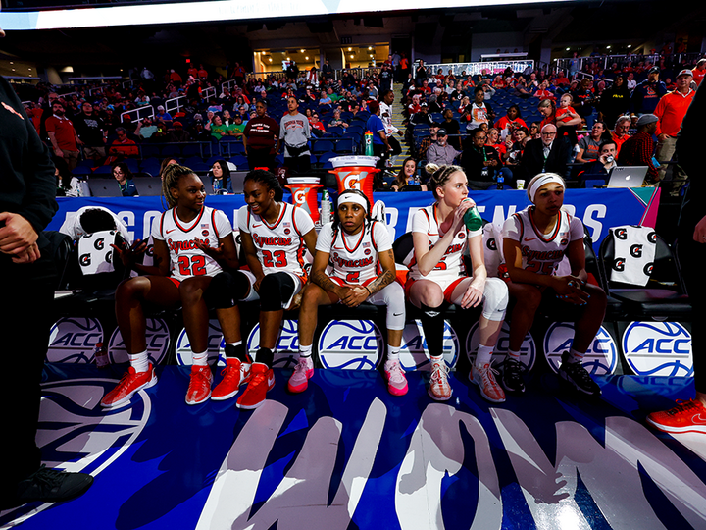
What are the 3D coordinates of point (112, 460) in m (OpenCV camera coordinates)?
(-1.30, 1.06, 1.94)

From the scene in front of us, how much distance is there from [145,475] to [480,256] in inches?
94.0

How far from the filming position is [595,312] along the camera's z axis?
2.33 m

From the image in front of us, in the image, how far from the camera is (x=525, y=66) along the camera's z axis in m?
17.3

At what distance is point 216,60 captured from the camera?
23.6 meters

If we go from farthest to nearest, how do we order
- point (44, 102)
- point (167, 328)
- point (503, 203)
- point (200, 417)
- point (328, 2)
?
point (44, 102) > point (328, 2) > point (503, 203) > point (167, 328) > point (200, 417)

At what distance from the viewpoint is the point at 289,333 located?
9.63ft

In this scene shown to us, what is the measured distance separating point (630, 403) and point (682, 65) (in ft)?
68.1

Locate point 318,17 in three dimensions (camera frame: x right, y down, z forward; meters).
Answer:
(-1.07, -7.75, 10.95)

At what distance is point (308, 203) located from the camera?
4.30m

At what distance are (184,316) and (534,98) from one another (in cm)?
1474

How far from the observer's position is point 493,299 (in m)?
2.31

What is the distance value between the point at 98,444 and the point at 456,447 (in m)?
2.05

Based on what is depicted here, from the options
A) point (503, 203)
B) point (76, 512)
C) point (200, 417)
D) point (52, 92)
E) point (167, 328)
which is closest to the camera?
point (76, 512)

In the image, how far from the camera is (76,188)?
5.61 m

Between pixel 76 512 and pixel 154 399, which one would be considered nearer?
pixel 76 512

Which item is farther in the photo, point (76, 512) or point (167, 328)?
point (167, 328)

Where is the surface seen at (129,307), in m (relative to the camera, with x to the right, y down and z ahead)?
(-1.56, 0.30, 2.51)

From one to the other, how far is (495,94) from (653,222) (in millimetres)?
12171

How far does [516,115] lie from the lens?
7.50 meters

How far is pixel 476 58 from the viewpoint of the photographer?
22373 mm

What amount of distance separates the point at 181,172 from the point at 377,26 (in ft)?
75.6

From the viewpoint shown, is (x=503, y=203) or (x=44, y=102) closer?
(x=503, y=203)
